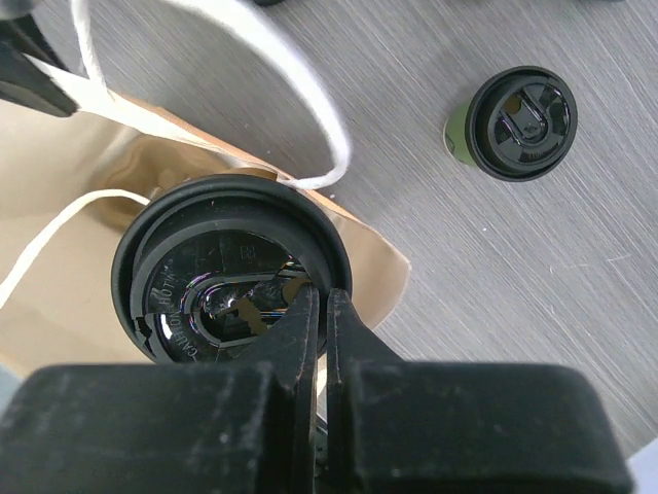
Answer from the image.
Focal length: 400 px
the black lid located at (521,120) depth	0.308 m
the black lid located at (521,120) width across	0.083 m
